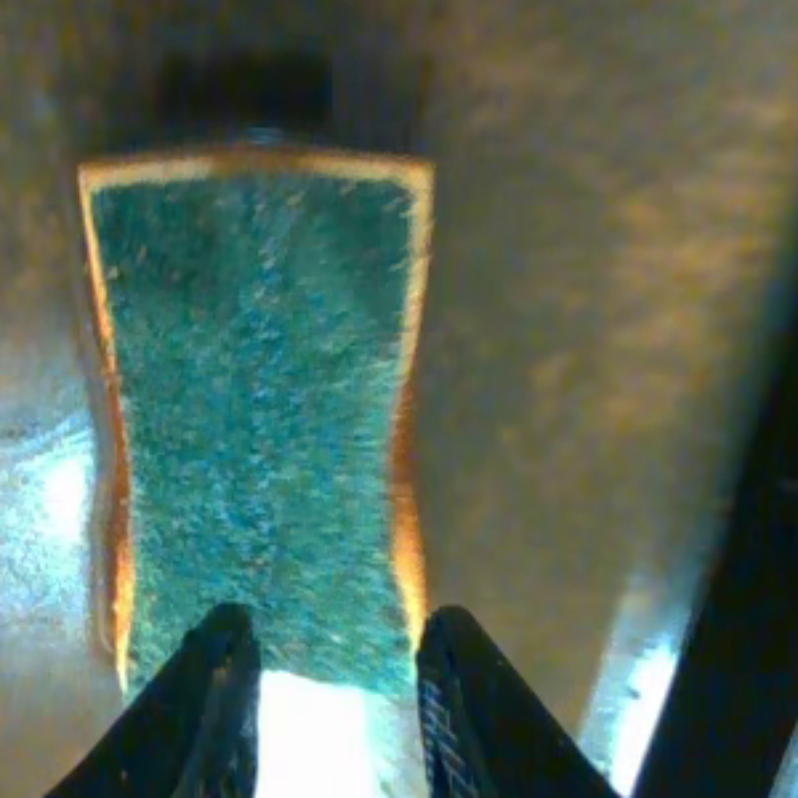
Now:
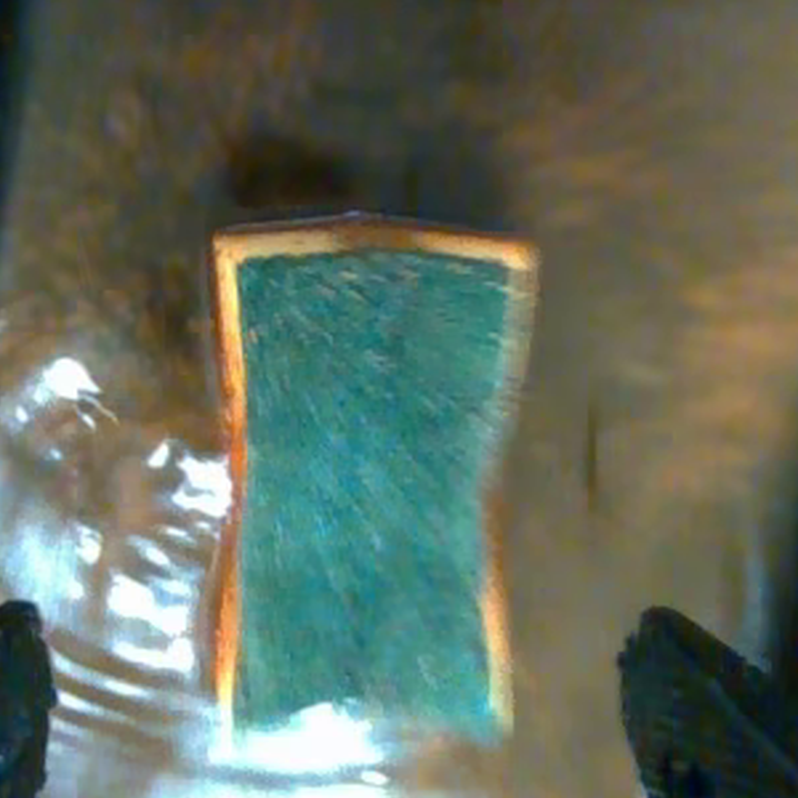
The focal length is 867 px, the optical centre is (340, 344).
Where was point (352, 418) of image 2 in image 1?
[239, 364]
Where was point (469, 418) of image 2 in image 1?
[368, 359]
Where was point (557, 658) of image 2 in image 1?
[488, 605]
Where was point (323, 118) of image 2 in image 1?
[196, 19]
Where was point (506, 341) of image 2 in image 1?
[407, 271]
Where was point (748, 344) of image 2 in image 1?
[684, 261]
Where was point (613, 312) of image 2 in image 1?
[535, 232]
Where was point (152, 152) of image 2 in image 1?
out of view
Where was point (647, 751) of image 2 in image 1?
on the gripper
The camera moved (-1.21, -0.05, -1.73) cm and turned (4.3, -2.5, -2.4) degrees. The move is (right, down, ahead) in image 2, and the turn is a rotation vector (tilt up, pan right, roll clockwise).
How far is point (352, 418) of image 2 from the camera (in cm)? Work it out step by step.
In image 1: (239, 364)
Lens distortion: small
With the camera's turn undone = (239, 364) rotated by (-4.3, 2.5, 2.4) degrees = (275, 426)
Disparity in x = 275 − 352 = -77 px
Pixels from centre = 275 − 340 = -65 px
Depth = (focal length × move right − pixels from centre × move ahead) ÷ disparity = (867 × (-1.21) − (-65) × (-1.73)) ÷ (-77) = (-1049.07 − 112.45) ÷ (-77) = -1161.52 ÷ (-77) = 15.1 cm
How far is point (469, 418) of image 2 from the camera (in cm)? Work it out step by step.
In image 1: (368, 359)
Lens distortion: small
With the camera's turn undone = (368, 359) rotated by (-4.3, 2.5, 2.4) degrees = (404, 426)
Disparity in x = 404 − 469 = -65 px
Pixels from centre = 404 − 340 = 64 px
Depth = (focal length × move right − pixels from centre × move ahead) ÷ disparity = (867 × (-1.21) − 64 × (-1.73)) ÷ (-65) = (-1049.07 − (-110.72)) ÷ (-65) = -938.35 ÷ (-65) = 14.4 cm
